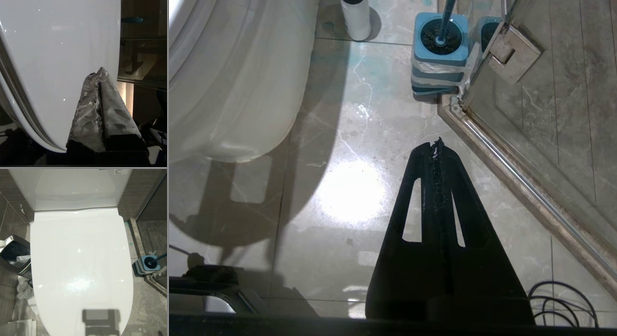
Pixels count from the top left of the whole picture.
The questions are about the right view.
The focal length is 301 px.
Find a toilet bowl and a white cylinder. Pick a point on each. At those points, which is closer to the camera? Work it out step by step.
Toilet bowl: pixel (220, 93), depth ≈ 37.0 cm
White cylinder: pixel (356, 18), depth ≈ 66.5 cm
Comparison: 37.0 < 66.5
Closer: toilet bowl
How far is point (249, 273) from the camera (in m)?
0.608
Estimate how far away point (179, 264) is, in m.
0.606
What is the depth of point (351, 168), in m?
0.662
